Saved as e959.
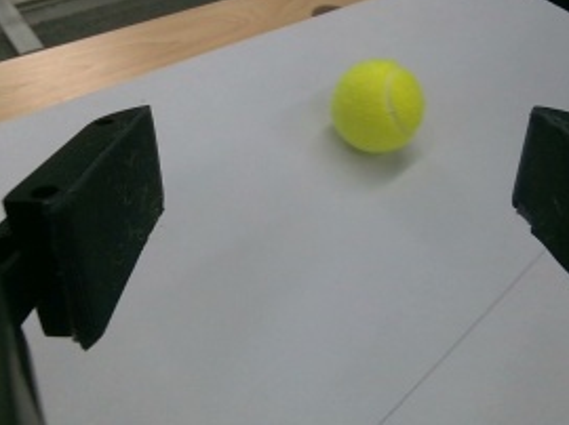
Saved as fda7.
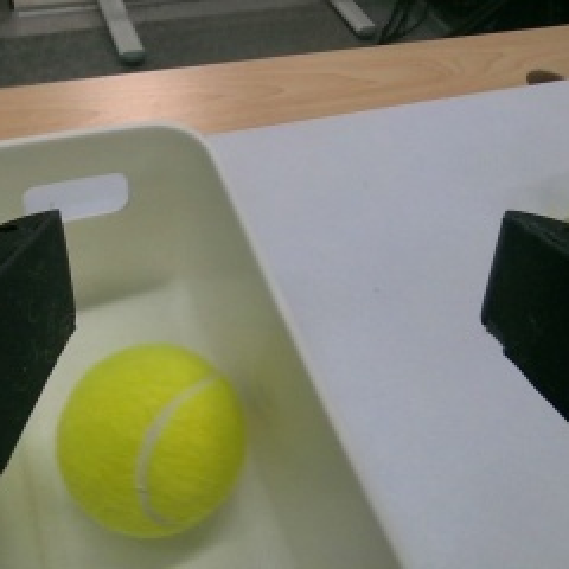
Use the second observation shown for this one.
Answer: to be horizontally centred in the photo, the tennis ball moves right.
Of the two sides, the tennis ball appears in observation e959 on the right.
